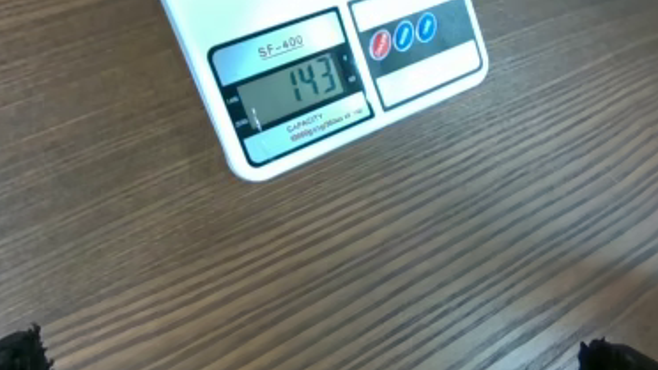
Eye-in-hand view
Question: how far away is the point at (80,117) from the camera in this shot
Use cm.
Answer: about 24 centimeters

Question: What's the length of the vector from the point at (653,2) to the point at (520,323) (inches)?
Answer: about 9 inches

